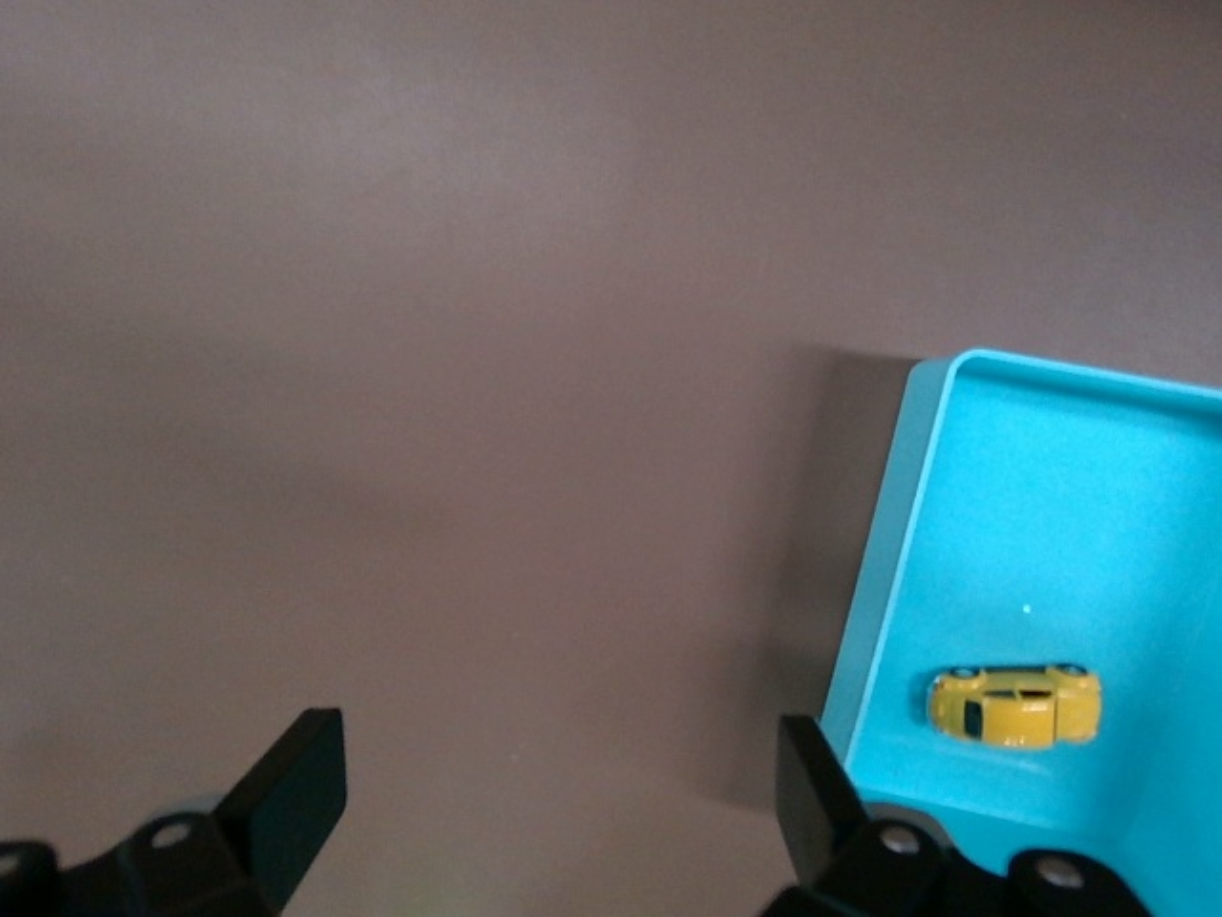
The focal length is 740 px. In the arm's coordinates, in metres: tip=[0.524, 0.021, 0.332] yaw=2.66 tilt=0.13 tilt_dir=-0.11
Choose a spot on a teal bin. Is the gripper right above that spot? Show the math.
Teal bin: pixel (892, 526)
Where the gripper would land: (652, 471)
Error right in the picture ≈ 0.133 m
Error up in the picture ≈ -0.013 m
Picture right, in the arm's axes = (cos(yaw), sin(yaw)) = (cos(2.66), sin(2.66)) = (-0.886, 0.463)
Picture up, in the arm's axes = (-sin(yaw), cos(yaw)) = (-0.463, -0.886)
Move = error right × picture right + error up × picture up = 0.133 × (-0.886, 0.463) + (-0.013) × (-0.463, -0.886) = (-0.112, 0.073) m
New position = tip + move = (0.524, 0.021) + (-0.112, 0.073) = (0.412, 0.094) m
Length of the move = √((-0.112)² + 0.073²) = 0.134 m
Lined up (within 0.02 m)? 0.134 ≥ 0.02, so no
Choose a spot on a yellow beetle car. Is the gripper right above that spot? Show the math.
Yellow beetle car: pixel (1014, 705)
Where the gripper would land: (652, 471)
Error right in the picture ≈ 0.228 m
Error up in the picture ≈ -0.141 m
Picture right, in the arm's axes = (cos(yaw), sin(yaw)) = (cos(2.66), sin(2.66)) = (-0.886, 0.463)
Picture up, in the arm's axes = (-sin(yaw), cos(yaw)) = (-0.463, -0.886)
Move = error right × picture right + error up × picture up = 0.228 × (-0.886, 0.463) + (-0.141) × (-0.463, -0.886) = (-0.137, 0.230) m
New position = tip + move = (0.524, 0.021) + (-0.137, 0.230) = (0.387, 0.251) m
Length of the move = √((-0.137)² + 0.230²) = 0.268 m
Lined up (within 0.02 m)? 0.268 ≥ 0.02, so no
